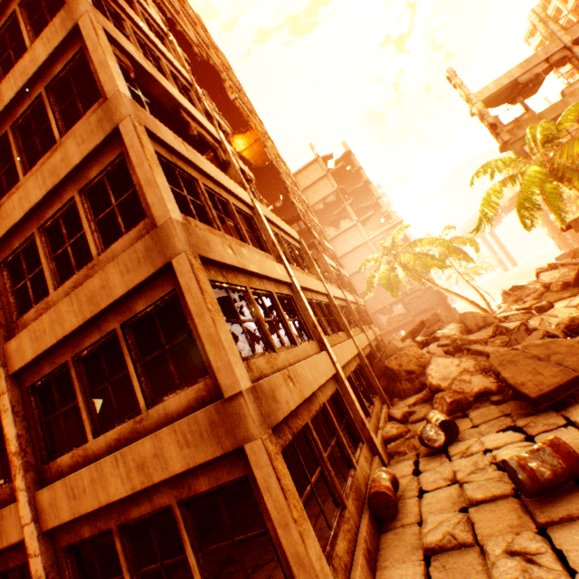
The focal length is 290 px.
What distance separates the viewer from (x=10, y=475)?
1263 cm

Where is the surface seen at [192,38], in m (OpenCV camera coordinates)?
(-6.04, -15.60, 17.98)

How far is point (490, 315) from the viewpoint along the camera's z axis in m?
15.7

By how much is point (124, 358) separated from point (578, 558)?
35.1 ft

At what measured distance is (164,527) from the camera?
10.5 m

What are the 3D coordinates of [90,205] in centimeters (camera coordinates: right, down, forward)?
(-404, -169, 586)

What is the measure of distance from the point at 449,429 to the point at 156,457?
713 centimetres

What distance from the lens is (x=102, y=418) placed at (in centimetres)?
1198

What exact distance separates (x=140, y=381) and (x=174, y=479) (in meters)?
1.64

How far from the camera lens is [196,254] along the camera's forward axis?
193 inches

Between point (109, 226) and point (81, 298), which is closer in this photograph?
point (81, 298)

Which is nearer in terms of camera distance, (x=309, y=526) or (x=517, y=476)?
(x=309, y=526)

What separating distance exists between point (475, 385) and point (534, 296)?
55.1 ft

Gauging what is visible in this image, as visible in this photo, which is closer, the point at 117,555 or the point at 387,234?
the point at 117,555

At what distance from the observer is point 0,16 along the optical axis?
25.0ft

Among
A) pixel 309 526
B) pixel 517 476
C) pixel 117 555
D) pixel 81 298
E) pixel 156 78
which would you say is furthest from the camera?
pixel 117 555

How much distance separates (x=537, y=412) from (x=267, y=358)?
6.47 m

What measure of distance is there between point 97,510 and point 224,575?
288 centimetres

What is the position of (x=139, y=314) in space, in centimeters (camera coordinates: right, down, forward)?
(-263, 44, 509)

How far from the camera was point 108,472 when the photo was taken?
480cm

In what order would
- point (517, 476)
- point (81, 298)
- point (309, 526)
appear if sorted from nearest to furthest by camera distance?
point (309, 526)
point (517, 476)
point (81, 298)

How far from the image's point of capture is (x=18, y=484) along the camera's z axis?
548 cm

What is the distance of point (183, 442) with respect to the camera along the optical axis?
14.2 ft
